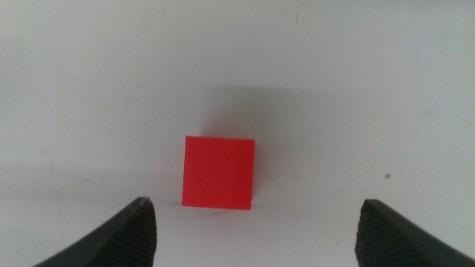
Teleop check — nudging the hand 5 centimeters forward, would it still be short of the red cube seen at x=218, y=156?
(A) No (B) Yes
(B)
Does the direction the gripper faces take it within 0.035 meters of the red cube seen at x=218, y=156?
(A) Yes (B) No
(A)
